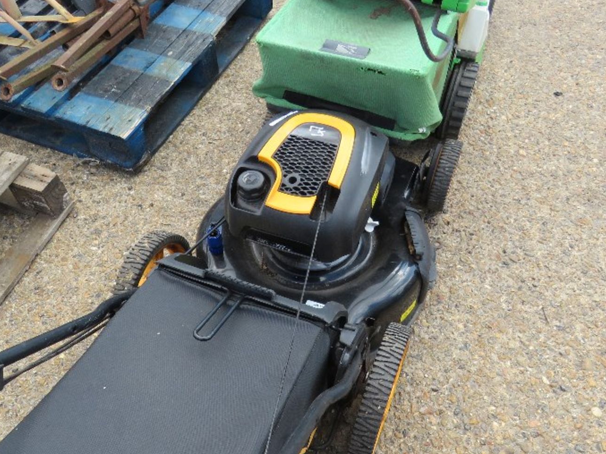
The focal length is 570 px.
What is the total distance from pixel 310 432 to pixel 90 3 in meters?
2.67

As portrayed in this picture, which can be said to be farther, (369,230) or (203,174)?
(203,174)

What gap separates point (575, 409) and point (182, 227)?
1738 millimetres

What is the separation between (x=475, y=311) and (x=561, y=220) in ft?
2.33

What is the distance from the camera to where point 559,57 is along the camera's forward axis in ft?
11.9

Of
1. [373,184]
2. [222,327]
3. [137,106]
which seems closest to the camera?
[222,327]

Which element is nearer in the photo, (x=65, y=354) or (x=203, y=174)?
(x=65, y=354)

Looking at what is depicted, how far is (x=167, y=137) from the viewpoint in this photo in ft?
9.81

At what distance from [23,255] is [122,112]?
2.68 feet

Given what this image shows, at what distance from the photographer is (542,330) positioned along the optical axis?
7.43 feet

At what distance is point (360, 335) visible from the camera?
1.58 metres

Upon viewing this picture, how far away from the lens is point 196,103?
3.21 metres

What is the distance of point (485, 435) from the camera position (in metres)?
1.97

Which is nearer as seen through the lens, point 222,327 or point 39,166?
point 222,327

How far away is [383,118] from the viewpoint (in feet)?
7.50

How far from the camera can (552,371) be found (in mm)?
2141

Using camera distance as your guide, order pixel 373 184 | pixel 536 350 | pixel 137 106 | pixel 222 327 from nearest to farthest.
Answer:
1. pixel 222 327
2. pixel 373 184
3. pixel 536 350
4. pixel 137 106

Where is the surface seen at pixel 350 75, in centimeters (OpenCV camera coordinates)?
(17, -55, 213)

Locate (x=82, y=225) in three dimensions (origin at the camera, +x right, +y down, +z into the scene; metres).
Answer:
(-1.02, -0.01, 2.60)

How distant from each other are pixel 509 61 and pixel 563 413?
2.28m

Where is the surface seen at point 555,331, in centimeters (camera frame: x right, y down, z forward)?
(98, 41, 226)

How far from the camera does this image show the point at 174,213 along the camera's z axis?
265cm

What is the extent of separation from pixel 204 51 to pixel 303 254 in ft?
5.85
